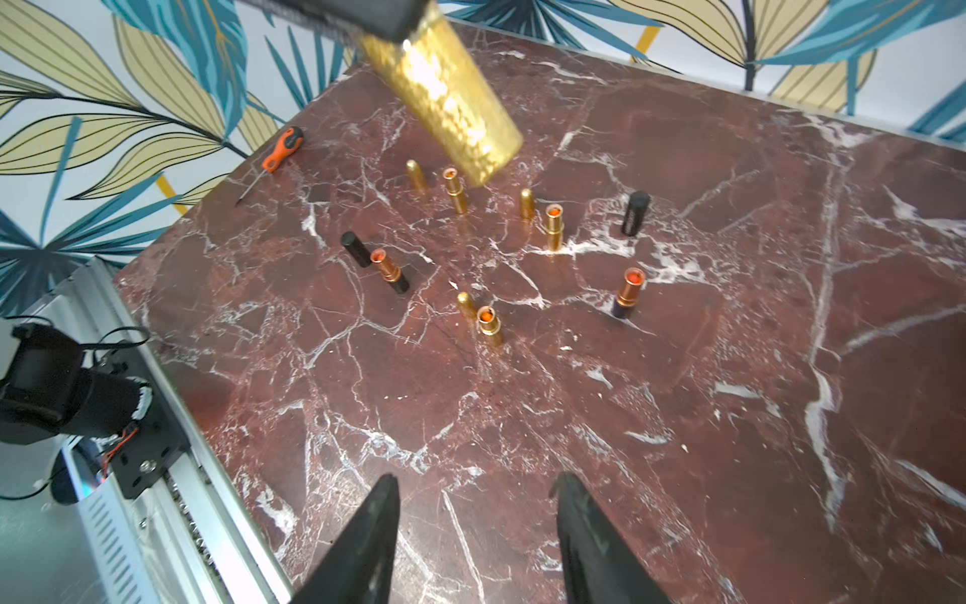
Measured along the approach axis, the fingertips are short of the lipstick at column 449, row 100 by 2.9 centimeters.
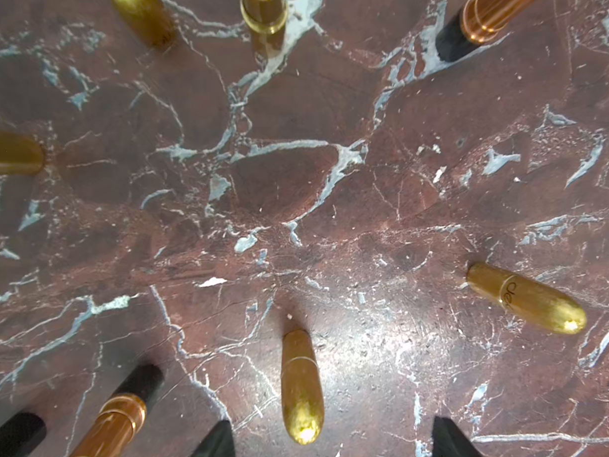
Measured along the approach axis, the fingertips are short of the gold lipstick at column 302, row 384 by 4.3 centimeters.
